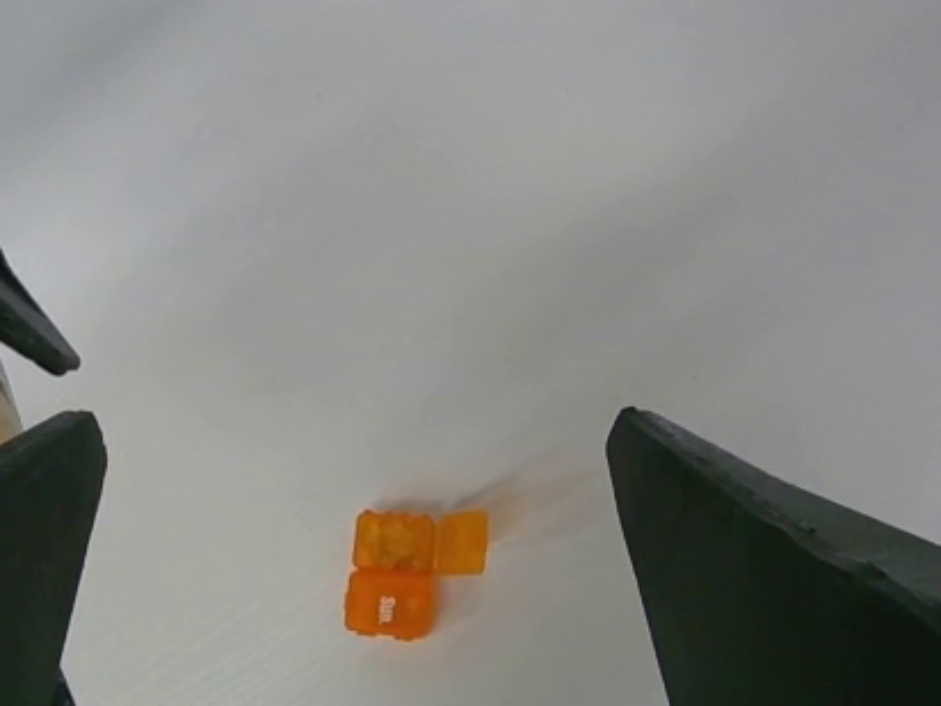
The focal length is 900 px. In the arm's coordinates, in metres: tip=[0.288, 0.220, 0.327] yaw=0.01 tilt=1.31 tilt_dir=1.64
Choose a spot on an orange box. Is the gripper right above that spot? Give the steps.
Orange box: at (391, 606)
Going straight down, the gripper lands at: (496, 621)
Offset right in the picture ≈ -0.047 m
Offset up in the picture ≈ 0.005 m
Picture right, in the arm's axes = (cos(yaw), sin(yaw)) = (cos(0.01), sin(0.01)) = (1.000, 0.010)
Picture up, in the arm's axes = (-sin(yaw), cos(yaw)) = (-0.010, 1.000)
Move = offset right × picture right + offset up × picture up = -0.047 × (1.000, 0.010) + 0.005 × (-0.010, 1.000) = (-0.047, 0.005) m
Target = tip + move = (0.288, 0.220) + (-0.047, 0.005) = (0.241, 0.225) m
Distance to move = √((-0.047)² + 0.005²) = 0.047 m
Lined up (within 0.02 m)? 0.047 ≥ 0.02, so no
